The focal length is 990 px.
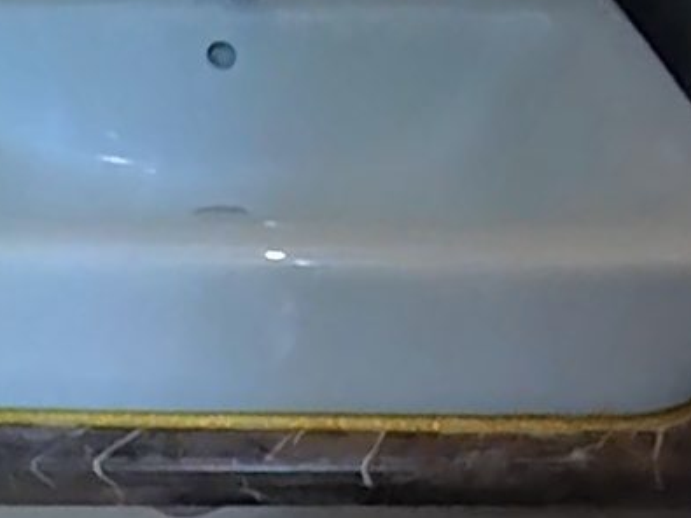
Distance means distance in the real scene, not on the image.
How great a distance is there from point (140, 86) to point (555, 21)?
0.952ft

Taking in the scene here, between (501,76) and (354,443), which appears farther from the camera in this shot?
(501,76)

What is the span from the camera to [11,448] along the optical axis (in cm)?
45.2

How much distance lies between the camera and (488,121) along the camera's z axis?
60.8cm

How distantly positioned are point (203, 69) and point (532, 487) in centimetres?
38.0

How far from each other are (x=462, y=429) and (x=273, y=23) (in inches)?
12.57

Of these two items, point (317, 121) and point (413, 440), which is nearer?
point (413, 440)

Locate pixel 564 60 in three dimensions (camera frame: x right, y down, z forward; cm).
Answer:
(13.7, -12.5, 63.2)

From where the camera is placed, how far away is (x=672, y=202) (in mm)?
480

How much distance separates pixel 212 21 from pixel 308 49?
74 millimetres

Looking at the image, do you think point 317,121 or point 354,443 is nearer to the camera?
point 354,443

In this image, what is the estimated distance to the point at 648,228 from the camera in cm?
45.9

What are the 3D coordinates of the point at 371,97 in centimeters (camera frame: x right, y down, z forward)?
(1.7, -10.5, 64.3)

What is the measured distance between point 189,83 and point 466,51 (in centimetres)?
19.7

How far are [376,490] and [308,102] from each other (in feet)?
1.00

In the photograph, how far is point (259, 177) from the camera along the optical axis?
691 mm

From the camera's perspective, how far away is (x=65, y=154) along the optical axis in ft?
2.24

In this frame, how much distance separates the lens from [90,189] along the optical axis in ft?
2.26

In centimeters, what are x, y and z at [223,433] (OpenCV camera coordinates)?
(-5.8, 8.2, 46.4)

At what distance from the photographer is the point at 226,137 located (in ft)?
2.28

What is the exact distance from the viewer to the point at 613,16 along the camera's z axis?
2.167ft
